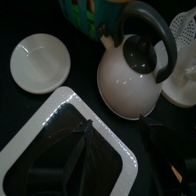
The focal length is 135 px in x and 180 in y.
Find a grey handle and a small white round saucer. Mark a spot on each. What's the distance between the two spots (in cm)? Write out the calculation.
Grey handle: at (167, 40), depth ≈ 16.9 cm
Small white round saucer: at (40, 61), depth ≈ 25.2 cm
Gap in the image plane ≈ 20.4 cm
Depth gap = 25.2 − 16.9 = 8.3 cm
Distance = √(gap in the image plane² + depth gap²) = √(20.4² + 8.3²) = 22.0 cm
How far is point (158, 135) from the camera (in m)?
0.10
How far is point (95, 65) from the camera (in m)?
0.28
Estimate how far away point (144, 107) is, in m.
0.23
